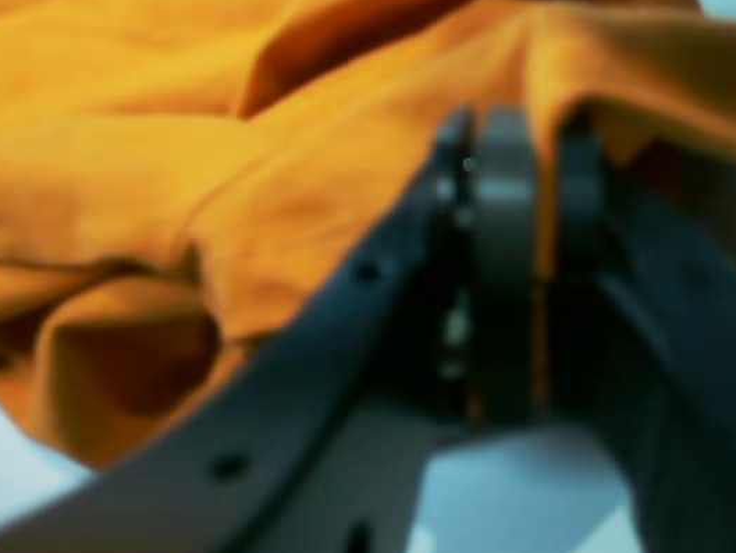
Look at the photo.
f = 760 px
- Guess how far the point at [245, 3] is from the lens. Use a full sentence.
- From the lens, the point at [245, 3] is about 301 mm away.
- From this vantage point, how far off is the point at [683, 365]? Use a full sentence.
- The distance between the lens and the point at [683, 365] is 66 mm.
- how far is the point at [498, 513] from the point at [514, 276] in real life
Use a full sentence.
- The point at [514, 276] and the point at [498, 513] sit about 133 mm from each other.
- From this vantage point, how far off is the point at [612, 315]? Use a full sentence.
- In this image, the depth of the point at [612, 315] is roughly 81 mm.
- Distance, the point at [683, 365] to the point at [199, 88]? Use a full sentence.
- The distance separating the point at [683, 365] and the point at [199, 88] is roughly 251 mm.
